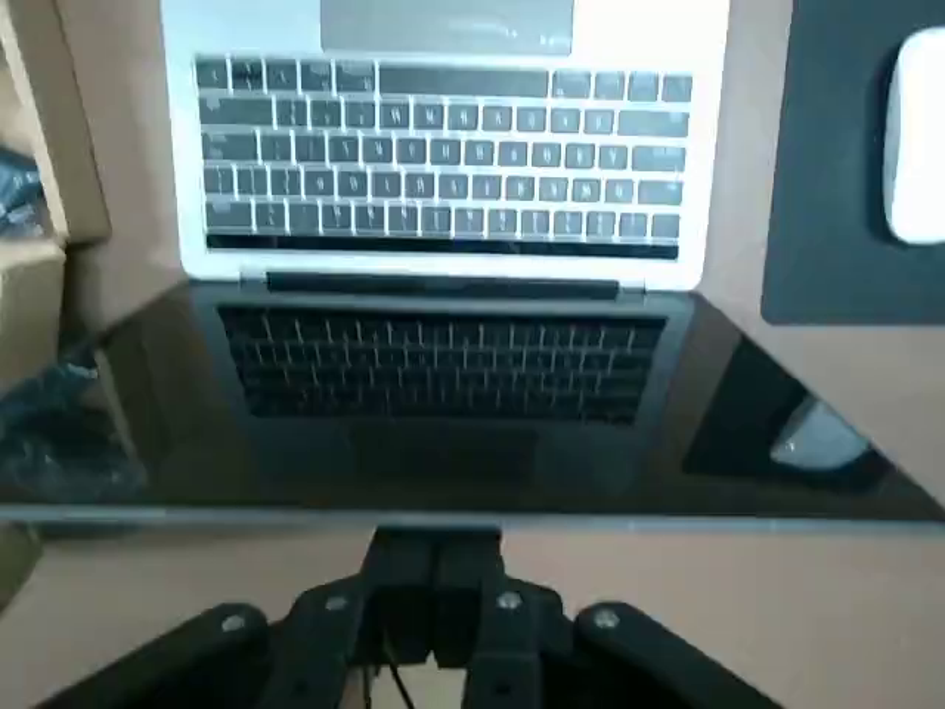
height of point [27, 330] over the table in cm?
Its height is 6.3 centimeters.
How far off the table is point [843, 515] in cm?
It's 20.4 centimeters up.
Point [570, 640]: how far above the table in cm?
It's 25.7 centimeters up.
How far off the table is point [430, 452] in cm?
Its height is 17.7 centimeters.
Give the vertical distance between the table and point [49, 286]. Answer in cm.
It's 4.5 centimeters up.
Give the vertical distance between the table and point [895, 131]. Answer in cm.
It's 1.5 centimeters up.
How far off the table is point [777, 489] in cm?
Its height is 19.4 centimeters.
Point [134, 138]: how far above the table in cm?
Its height is 0.0 centimeters.
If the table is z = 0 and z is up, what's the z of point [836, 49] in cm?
Its height is 0.0 centimeters.
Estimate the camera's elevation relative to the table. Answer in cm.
The camera is at 34.3 centimeters.
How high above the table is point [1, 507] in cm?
Its height is 20.7 centimeters.
